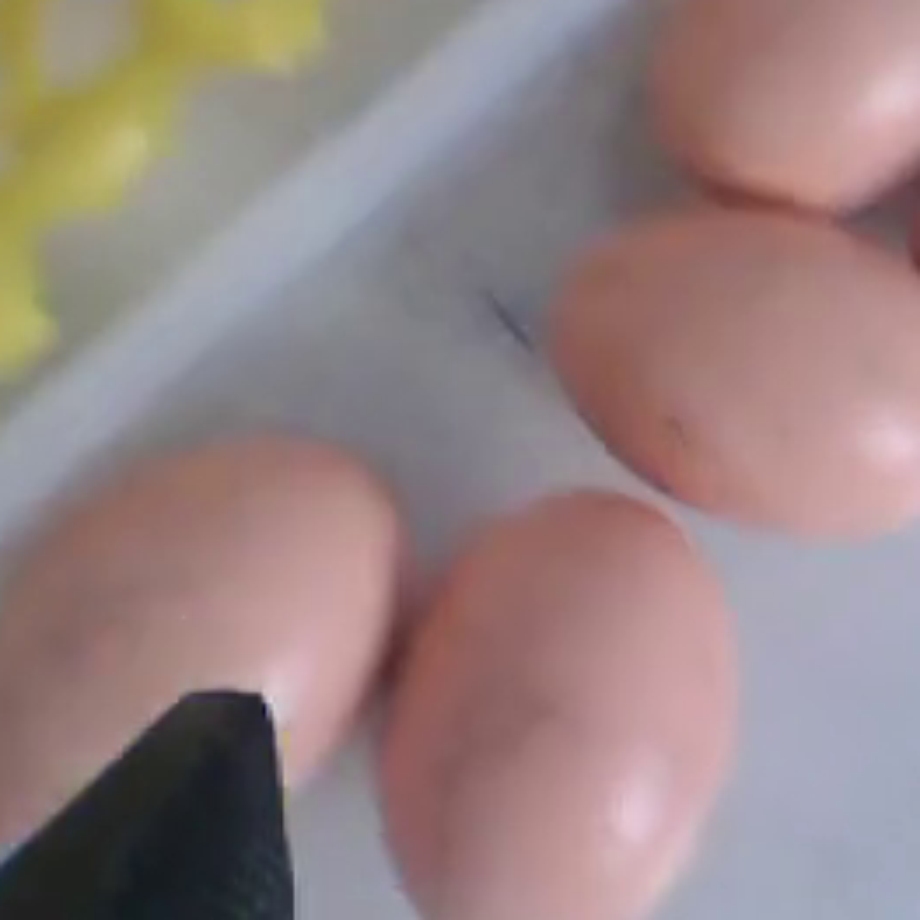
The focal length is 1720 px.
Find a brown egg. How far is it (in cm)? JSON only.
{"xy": [561, 729], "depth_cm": 19.7}
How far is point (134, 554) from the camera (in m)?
0.199
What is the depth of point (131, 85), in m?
0.206
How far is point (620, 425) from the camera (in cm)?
21.7
